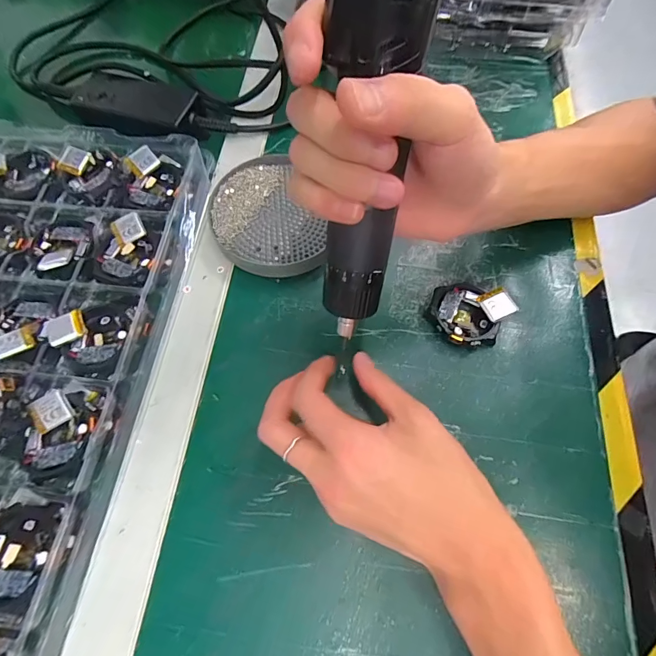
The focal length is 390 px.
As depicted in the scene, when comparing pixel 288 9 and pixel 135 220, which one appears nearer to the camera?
pixel 135 220

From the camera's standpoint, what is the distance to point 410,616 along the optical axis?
8.80 inches

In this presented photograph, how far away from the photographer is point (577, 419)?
270 mm

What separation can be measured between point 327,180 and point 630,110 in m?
0.283

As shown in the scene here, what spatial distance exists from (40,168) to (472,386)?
0.403 meters

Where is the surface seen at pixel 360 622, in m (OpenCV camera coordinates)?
(0.019, 0.169, 0.223)

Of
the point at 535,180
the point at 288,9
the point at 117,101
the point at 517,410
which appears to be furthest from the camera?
the point at 288,9

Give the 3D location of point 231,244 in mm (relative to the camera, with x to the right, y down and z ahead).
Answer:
(-78, -68, 317)

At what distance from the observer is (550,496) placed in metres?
0.249

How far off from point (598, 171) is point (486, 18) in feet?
0.793

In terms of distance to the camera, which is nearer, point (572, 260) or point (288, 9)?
point (572, 260)

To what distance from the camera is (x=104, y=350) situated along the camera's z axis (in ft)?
0.888

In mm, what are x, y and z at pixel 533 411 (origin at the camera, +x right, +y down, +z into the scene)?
(143, 58, 269)

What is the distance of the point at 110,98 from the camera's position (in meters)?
0.374

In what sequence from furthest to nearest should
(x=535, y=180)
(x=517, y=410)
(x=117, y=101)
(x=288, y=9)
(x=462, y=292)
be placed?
(x=288, y=9)
(x=117, y=101)
(x=462, y=292)
(x=517, y=410)
(x=535, y=180)

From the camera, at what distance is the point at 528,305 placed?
0.303m

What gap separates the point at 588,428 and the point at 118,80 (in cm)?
51.3

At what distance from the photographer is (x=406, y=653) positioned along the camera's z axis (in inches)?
8.55

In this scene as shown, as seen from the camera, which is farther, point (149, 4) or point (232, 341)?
point (149, 4)

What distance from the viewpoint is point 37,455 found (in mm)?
244

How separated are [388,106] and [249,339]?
0.196 m

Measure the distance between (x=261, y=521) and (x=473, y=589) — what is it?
12.6cm

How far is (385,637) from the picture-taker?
0.722 ft
